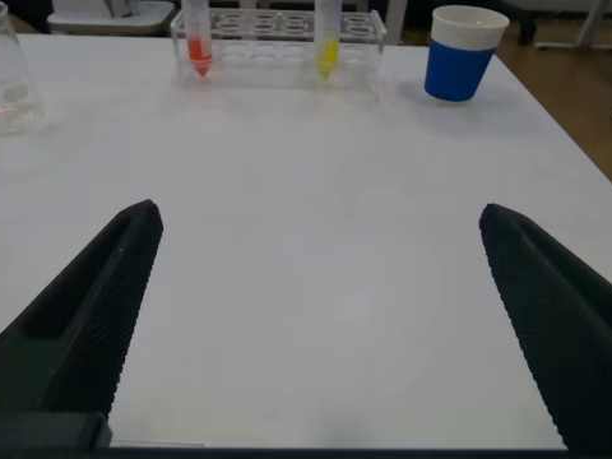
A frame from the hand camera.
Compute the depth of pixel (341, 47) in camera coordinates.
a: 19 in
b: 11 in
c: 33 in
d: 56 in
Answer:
a: 19 in
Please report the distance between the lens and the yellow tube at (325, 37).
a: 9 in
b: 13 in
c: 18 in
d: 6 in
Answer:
c: 18 in
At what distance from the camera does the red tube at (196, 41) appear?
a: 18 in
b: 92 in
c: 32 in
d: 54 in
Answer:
a: 18 in
